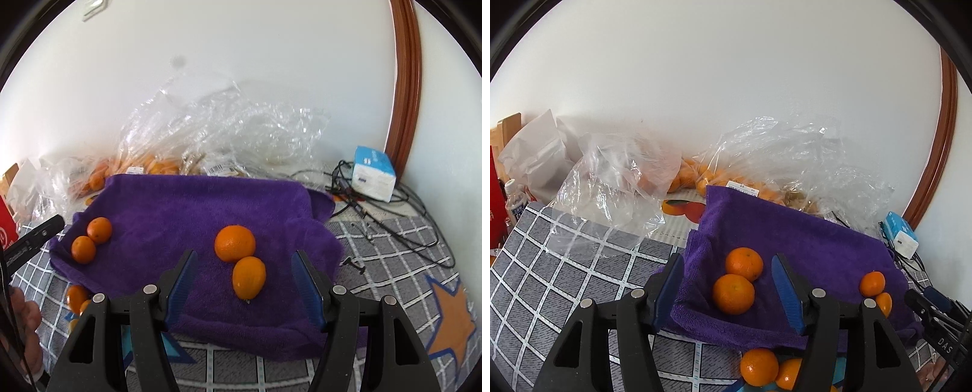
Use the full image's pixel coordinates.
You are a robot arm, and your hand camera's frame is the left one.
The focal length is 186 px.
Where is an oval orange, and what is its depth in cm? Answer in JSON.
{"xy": [249, 276], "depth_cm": 15.7}
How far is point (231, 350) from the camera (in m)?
0.125
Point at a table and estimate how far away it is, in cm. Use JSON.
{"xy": [401, 253], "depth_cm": 19.1}
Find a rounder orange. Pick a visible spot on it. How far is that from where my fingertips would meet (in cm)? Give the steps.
Where the fingertips would meet: pixel (245, 256), depth ≈ 12.9 cm
Rounder orange: pixel (235, 243), depth ≈ 17.8 cm
Forward = object depth − fingertip depth = 17.8 − 12.9 = 4.9 cm
Right of the fingertips ≈ -1.0 cm
Down from the fingertips ≈ 0.1 cm
Distance = √(forward² + right² + down²) = √(4.9² + (-1.0)² + 0.1²) = 5.0 cm
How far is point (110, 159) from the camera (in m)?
0.340
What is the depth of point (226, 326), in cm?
11.6
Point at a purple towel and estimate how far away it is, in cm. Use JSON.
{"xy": [211, 205], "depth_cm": 27.3}
